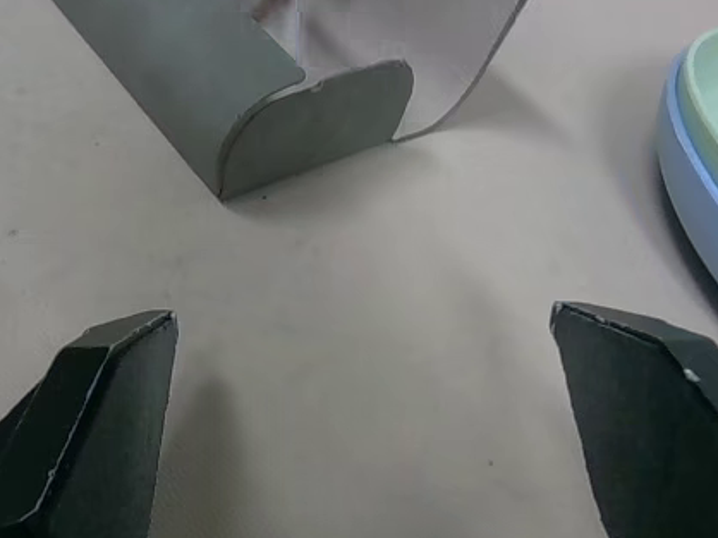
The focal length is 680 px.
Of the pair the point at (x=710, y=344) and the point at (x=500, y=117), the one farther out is the point at (x=500, y=117).
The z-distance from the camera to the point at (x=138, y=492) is 8.1 cm.
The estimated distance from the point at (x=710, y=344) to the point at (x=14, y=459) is 7.6 cm.
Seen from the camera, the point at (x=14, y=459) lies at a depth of 6.1 cm.
